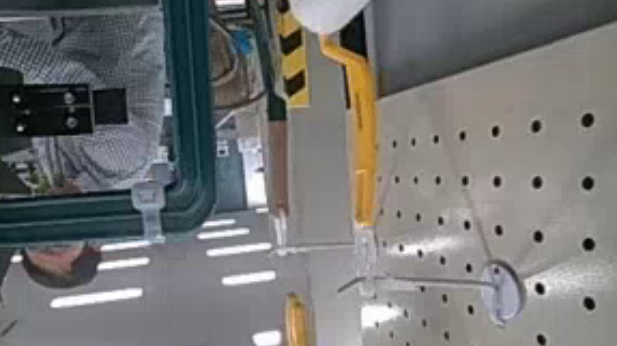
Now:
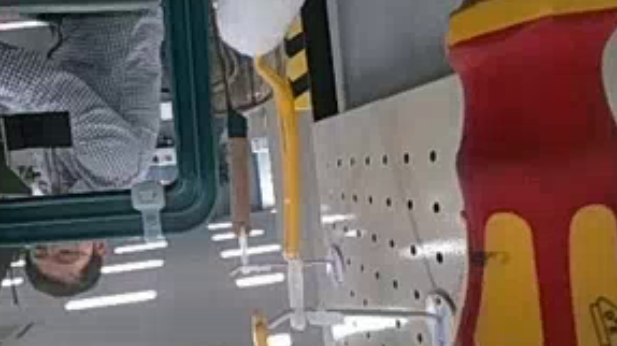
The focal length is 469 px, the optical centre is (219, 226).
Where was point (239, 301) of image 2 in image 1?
[228, 299]
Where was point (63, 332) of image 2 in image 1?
[48, 329]
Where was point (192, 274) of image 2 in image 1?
[180, 271]
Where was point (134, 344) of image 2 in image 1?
[121, 342]
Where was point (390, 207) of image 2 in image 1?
[439, 185]
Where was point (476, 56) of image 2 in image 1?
moved
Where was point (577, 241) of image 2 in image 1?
out of view
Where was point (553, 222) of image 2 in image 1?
out of view
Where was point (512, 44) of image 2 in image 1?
out of view
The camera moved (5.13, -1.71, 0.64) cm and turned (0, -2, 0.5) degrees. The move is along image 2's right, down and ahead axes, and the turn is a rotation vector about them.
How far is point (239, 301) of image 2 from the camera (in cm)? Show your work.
Same point in image 1: (228, 299)
Lens distortion: small
Without the rotation = (228, 299) rotated by (0, 2, -0.5) degrees = (245, 299)
Disparity in x = 245 - 239 = 6 px, too small to triangulate
Estimated depth ≈ 416.2 cm
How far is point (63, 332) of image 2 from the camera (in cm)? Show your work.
Same point in image 1: (48, 329)
Lens distortion: small
Without the rotation = (48, 329) rotated by (0, 2, -0.5) degrees = (67, 329)
Disparity in x = 67 - 63 = 4 px, too small to triangulate
Estimated depth ≈ 418.5 cm
